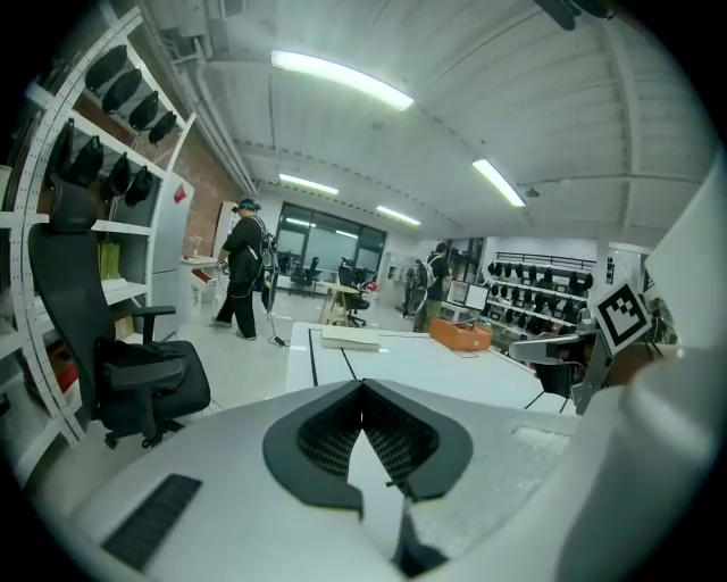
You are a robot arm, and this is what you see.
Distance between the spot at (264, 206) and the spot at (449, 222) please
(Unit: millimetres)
About 5248 millimetres.

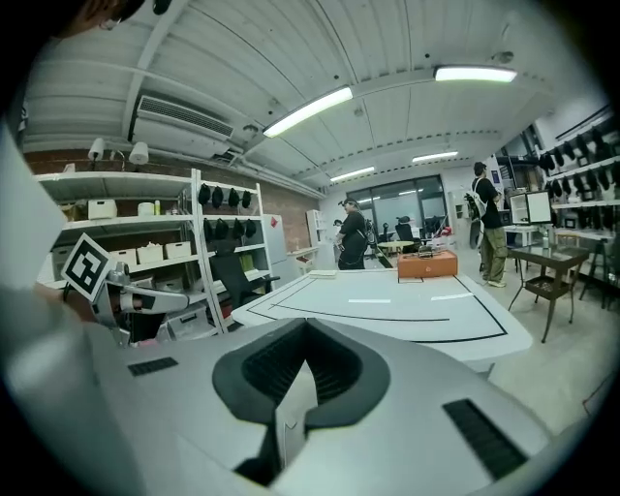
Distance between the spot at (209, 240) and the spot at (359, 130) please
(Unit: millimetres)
About 3182 millimetres.

